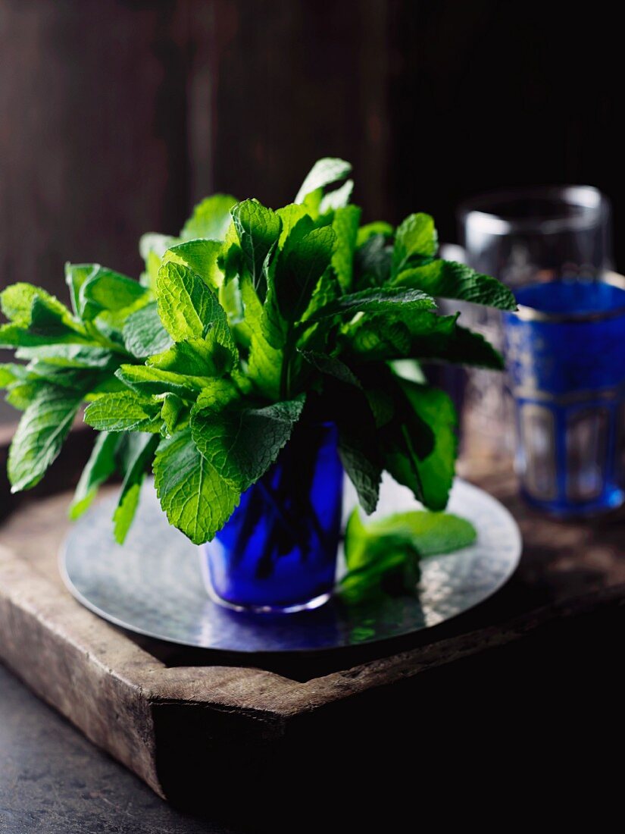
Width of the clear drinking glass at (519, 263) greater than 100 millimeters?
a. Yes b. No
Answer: b.
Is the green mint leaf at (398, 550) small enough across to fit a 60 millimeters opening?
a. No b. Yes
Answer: b.
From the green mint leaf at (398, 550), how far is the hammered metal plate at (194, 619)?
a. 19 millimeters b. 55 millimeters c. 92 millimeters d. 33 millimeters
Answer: c.
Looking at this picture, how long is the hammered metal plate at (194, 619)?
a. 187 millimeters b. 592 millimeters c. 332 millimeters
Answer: a.
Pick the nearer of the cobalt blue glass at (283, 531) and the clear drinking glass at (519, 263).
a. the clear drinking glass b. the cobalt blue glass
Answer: b.
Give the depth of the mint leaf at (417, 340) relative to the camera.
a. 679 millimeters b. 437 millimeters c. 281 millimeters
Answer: a.
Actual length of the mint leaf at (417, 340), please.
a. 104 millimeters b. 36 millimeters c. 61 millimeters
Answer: c.
